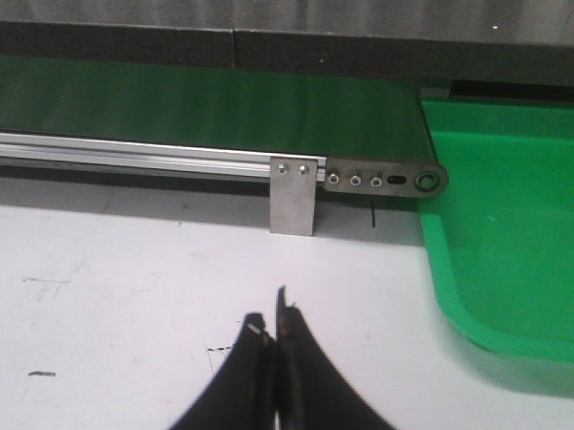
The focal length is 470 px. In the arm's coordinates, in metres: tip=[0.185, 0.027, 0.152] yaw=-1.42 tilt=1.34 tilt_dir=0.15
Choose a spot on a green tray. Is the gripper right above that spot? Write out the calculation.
Green tray: at (507, 238)
Where the gripper would land: below the picture
Error right in the picture ≈ 0.178 m
Error up in the picture ≈ 0.214 m
Picture right, in the arm's axes = (cos(yaw), sin(yaw)) = (cos(-1.42), sin(-1.42)) = (0.150, -0.989)
Picture up, in the arm's axes = (-sin(yaw), cos(yaw)) = (0.989, 0.150)
Move = error right × picture right + error up × picture up = 0.178 × (0.150, -0.989) + 0.214 × (0.989, 0.150) = (0.238, -0.144) m
Goal = tip + move = (0.185, 0.027) + (0.238, -0.144) = (0.423, -0.117) m
Length of the move = √(0.238² + (-0.144)²) = 0.278 m
Lined up (within 0.02 m)? 0.278 ≥ 0.02, so no
